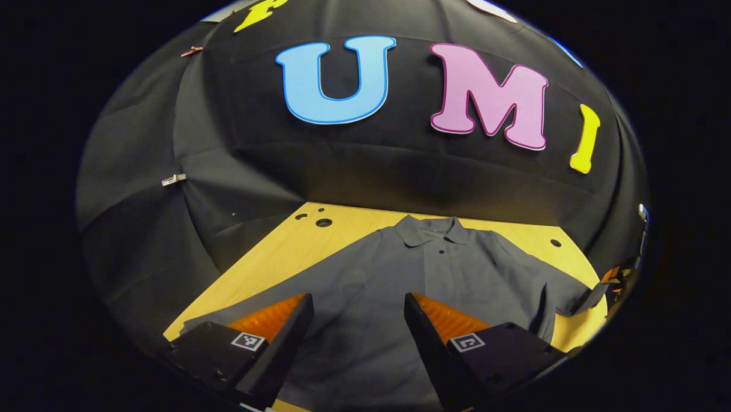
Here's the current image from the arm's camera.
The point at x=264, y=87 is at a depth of four hundred twenty-one millimetres.
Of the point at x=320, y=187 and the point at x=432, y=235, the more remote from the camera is the point at x=320, y=187.
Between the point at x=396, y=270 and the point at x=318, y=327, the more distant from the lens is the point at x=396, y=270.
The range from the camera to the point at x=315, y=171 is six hundred ten millimetres.
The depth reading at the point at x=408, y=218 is five hundred eighty-six millimetres.
